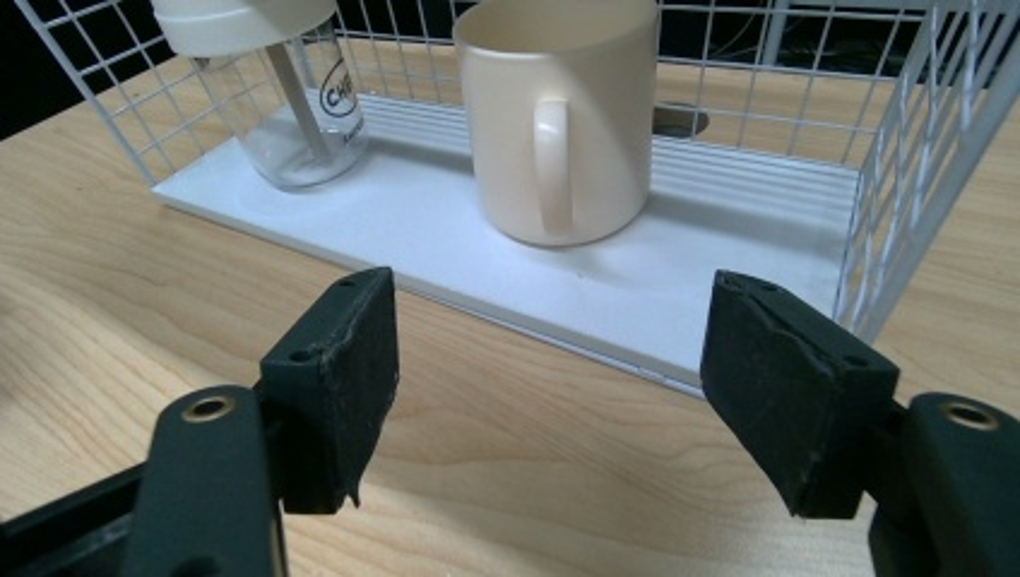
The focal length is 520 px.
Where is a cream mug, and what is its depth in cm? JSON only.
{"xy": [554, 54], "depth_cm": 18.2}
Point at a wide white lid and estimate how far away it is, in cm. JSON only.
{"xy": [210, 27], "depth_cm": 23.1}
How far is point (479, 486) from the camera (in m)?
0.187
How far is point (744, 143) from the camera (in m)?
0.312
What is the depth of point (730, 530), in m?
0.166
